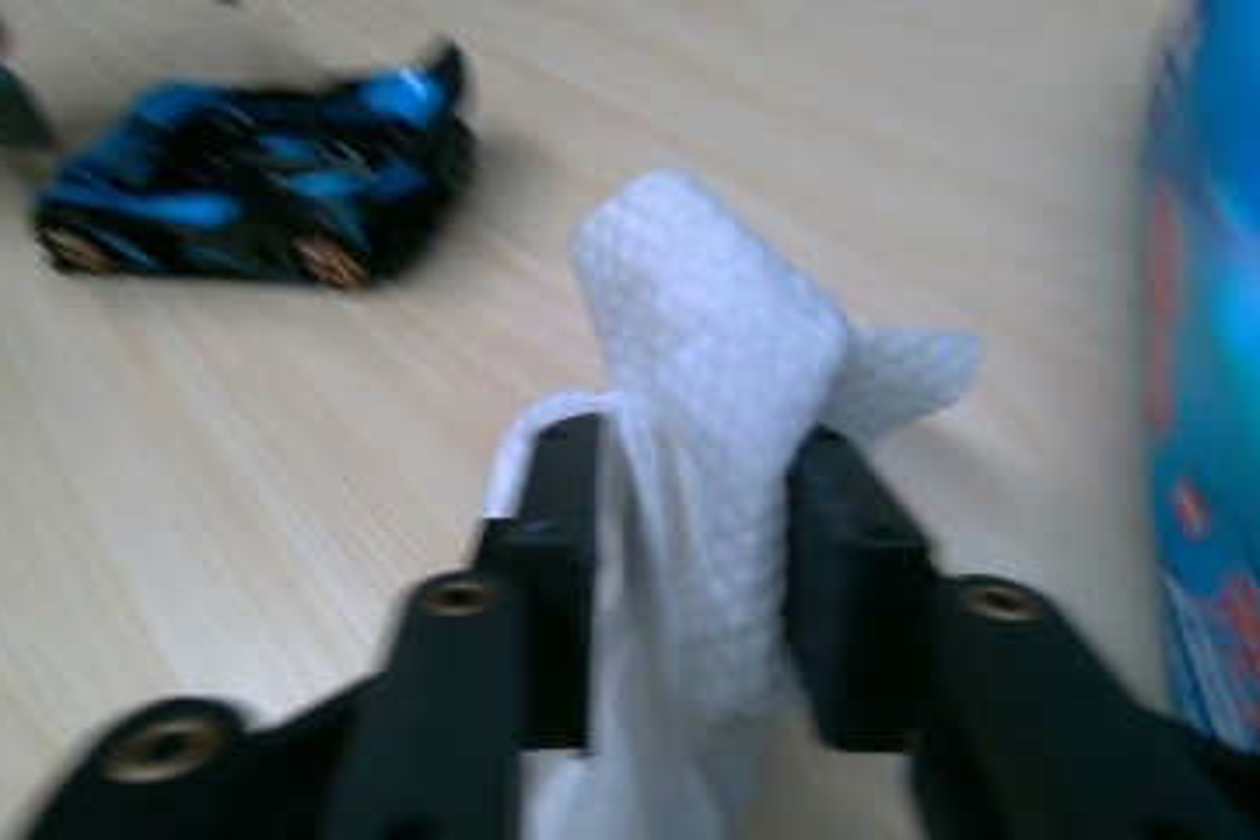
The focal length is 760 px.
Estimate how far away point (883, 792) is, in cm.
11.8
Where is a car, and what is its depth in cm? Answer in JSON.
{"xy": [264, 166], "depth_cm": 20.3}
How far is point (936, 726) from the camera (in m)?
0.062
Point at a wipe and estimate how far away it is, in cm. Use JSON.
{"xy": [715, 295], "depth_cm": 9.7}
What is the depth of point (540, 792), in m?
0.101
